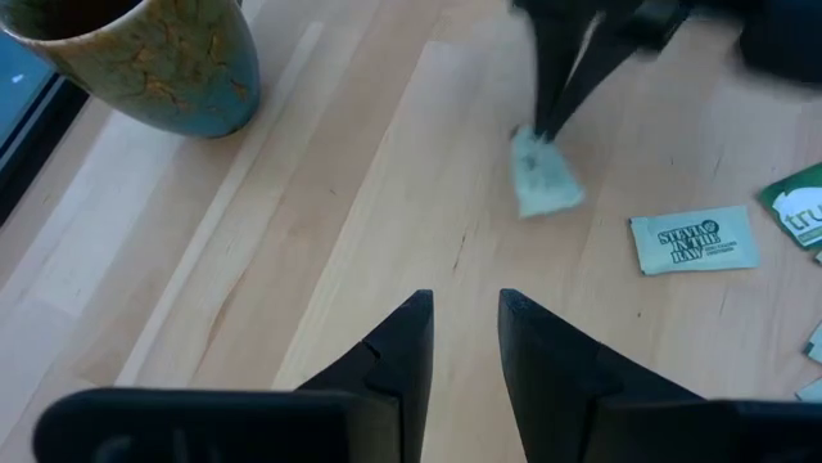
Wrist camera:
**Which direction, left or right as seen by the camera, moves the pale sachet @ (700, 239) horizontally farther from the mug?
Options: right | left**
right

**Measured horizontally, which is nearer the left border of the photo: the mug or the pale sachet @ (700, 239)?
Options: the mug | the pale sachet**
the mug

